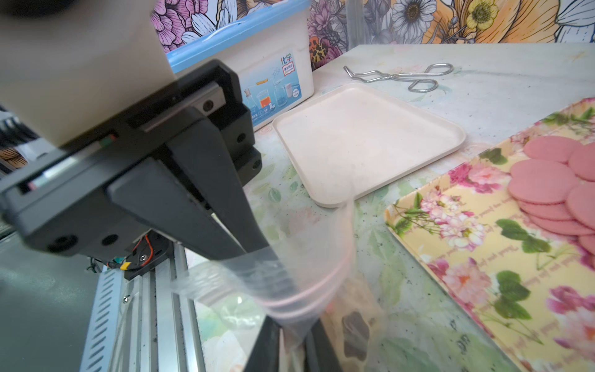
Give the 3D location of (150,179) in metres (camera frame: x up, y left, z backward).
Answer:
(0.005, 0.053, -0.079)

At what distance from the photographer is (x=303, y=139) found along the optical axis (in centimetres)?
40.4

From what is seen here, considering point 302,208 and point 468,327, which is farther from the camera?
point 302,208

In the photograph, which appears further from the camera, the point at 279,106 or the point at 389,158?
the point at 279,106

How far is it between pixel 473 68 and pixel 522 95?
0.124 m

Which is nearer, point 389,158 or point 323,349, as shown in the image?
point 323,349

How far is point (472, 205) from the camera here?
21.4cm

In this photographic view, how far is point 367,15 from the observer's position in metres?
0.675

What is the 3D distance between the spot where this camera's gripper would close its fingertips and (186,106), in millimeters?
101

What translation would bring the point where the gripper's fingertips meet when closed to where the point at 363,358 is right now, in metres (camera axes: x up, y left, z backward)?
(-0.067, -0.054, -0.065)

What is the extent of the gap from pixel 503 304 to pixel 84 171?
26.2 centimetres

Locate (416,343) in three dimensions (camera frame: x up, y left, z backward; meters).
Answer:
(-0.106, -0.095, -0.159)

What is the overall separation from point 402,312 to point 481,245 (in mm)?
92

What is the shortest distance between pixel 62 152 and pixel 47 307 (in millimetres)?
399

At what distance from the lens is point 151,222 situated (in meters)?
0.077

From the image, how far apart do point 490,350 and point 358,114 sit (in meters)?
0.354

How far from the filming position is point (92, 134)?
8.2cm

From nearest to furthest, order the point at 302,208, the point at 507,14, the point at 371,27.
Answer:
the point at 302,208 → the point at 507,14 → the point at 371,27

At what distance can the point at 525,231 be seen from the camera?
18.3 centimetres

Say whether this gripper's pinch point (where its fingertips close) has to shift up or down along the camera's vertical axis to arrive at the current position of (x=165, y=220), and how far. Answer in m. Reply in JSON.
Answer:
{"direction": "up", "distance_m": 0.042}

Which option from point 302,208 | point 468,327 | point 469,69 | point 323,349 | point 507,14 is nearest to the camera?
point 323,349

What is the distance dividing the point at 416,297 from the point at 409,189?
0.123 metres

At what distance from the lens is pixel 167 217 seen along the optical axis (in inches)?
3.10

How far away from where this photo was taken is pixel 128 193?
0.249 feet

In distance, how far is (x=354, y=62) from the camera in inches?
23.75

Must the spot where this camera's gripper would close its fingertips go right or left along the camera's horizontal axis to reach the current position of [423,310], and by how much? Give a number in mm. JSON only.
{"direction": "right", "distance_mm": 108}

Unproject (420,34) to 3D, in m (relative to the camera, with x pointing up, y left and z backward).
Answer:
(0.413, -0.356, -0.577)
